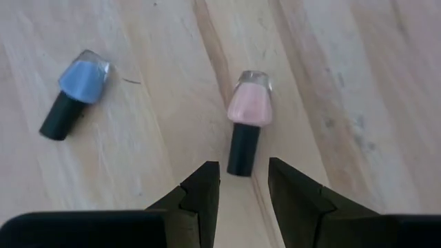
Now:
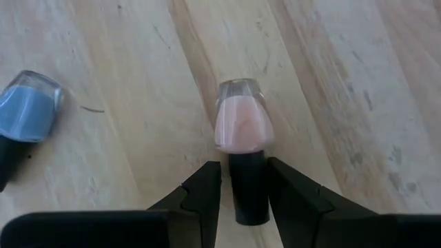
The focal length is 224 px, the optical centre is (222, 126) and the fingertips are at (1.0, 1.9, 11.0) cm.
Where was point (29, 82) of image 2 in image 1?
[89, 58]
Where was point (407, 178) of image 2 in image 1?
[368, 138]
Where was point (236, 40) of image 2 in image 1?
[243, 31]
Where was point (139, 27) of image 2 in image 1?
[169, 20]
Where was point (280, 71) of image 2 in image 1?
[275, 56]
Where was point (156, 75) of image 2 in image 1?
[181, 57]
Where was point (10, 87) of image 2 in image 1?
[75, 62]
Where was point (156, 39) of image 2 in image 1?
[182, 28]
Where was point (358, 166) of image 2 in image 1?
[331, 129]
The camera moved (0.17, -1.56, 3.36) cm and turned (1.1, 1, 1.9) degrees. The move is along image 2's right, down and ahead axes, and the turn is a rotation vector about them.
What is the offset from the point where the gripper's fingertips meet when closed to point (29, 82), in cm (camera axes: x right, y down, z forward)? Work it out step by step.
Match in image 1: (89, 58)
Lens distortion: small
Without the rotation = (89, 58) rotated by (-1.1, -1, -1.9) degrees = (82, 66)
Shift in x = 82 - 29 = 53 px
Pixels from centre = 82 - 222 = -140 px
Depth = (focal length × move right - pixels from centre × move ahead) / shift = (224 × 0.17 - (-140) × 3.36) / 53 = (38.08 - (-470.4)) / 53 = 508.48 / 53 = 9.6 cm
Right of the camera = (x - centre x) × depth / focal length = (29 - 222) × 9.6 / 224 = -8.3 cm
Down from the camera = (y - centre y) × depth / focal length = (82 - 126) × 9.6 / 224 = -1.9 cm
From the fingertips = (right, down, depth) - fingertips = (-8.3, -1.9, 9.6) - (1.0, 1.9, 11.0) = (-9.3, -3.8, -1.4) cm
If I closed now, would that point be between the fingertips? no
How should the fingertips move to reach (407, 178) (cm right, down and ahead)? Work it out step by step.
Match in image 1: (368, 138)
Lens distortion: small
Without the rotation = (368, 138) rotated by (-1.1, -1, -1.9) degrees = (363, 137)
Shift in x = 363 - 407 = -44 px
Pixels from centre = 363 - 222 = 141 px
Depth = (focal length × move right - pixels from centre × move ahead) / shift = (224 × 0.17 - 141 × 3.36) / (-44) = (38.08 - 473.76) / (-44) = -435.68 / (-44) = 9.9 cm
Right of the camera = (x - centre x) × depth / focal length = (407 - 222) × 9.9 / 224 = 8.2 cm
Down from the camera = (y - centre y) × depth / focal length = (178 - 126) × 9.9 / 224 = 2.3 cm
From the fingertips = (right, down, depth) - fingertips = (8.2, 2.3, 9.9) - (1.0, 1.9, 11.0) = (7.2, 0.4, -1.1) cm
If I closed now, would that point be between the fingertips? no
